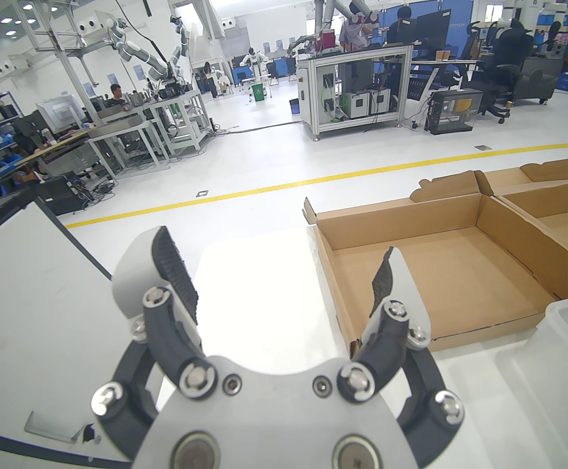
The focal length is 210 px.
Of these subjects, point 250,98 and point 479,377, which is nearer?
point 479,377

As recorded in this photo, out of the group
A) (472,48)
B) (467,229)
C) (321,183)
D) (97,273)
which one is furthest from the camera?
(472,48)

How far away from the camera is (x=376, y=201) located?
5.516 ft

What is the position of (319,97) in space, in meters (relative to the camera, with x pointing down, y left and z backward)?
(-1.769, -0.543, -2.640)

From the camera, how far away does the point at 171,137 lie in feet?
11.126

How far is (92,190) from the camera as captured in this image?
2.929 m

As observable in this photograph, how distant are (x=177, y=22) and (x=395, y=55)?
329.9cm

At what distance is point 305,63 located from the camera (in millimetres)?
2479

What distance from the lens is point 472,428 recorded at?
0.189 metres

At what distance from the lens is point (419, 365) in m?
0.073

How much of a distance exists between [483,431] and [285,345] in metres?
0.233

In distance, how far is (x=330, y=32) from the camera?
239.0 centimetres

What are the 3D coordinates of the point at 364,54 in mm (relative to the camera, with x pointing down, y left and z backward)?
(-2127, -1025, -2351)

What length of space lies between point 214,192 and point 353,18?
3099 mm

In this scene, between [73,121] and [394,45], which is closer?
[394,45]

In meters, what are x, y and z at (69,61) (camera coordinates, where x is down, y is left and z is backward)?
(-2.471, 2.914, -2.622)

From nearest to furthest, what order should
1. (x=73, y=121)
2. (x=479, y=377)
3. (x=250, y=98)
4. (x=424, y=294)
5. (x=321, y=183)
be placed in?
(x=479, y=377)
(x=424, y=294)
(x=321, y=183)
(x=73, y=121)
(x=250, y=98)

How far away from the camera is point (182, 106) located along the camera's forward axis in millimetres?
3044

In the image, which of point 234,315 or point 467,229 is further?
point 467,229

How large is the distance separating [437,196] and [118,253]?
83.93 inches

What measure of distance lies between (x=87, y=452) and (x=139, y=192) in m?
2.882

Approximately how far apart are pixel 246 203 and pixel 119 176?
8.634 feet

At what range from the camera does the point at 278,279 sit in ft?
1.281
